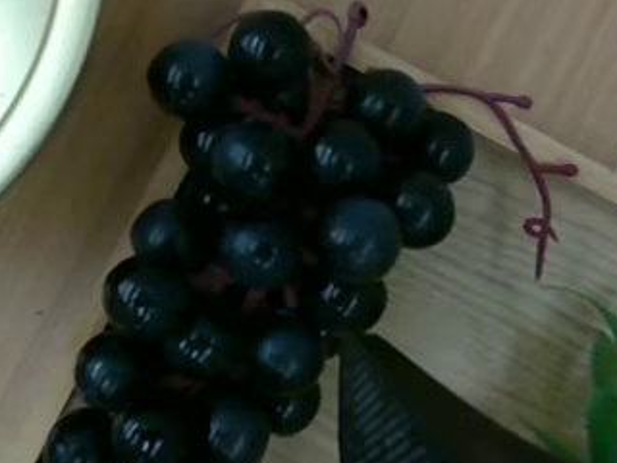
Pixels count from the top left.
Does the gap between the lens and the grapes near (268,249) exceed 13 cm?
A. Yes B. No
A.
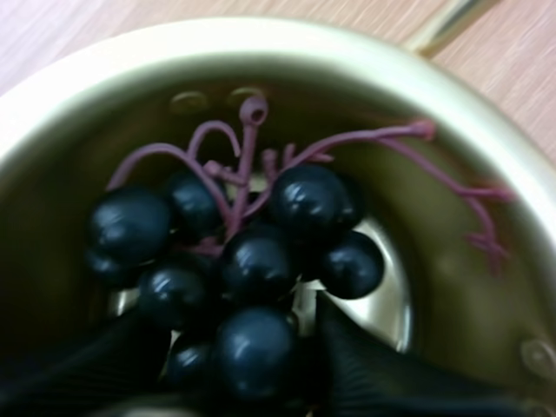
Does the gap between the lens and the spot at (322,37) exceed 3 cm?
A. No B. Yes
B.
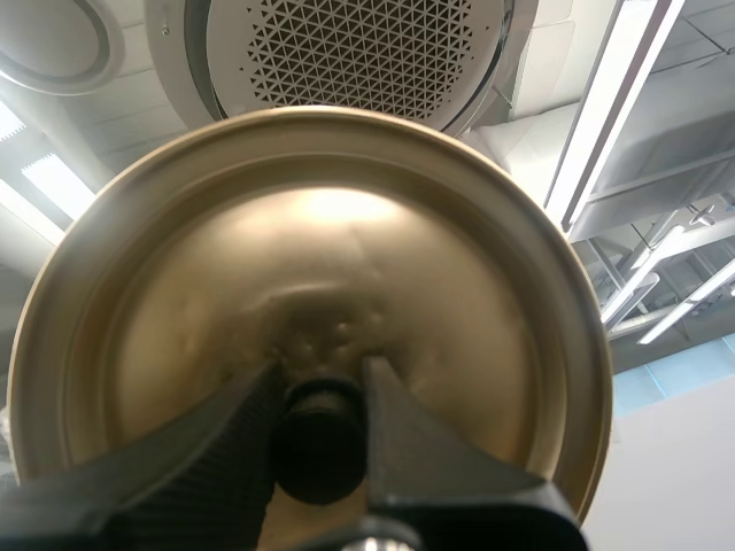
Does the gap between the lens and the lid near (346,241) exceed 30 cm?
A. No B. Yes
A.
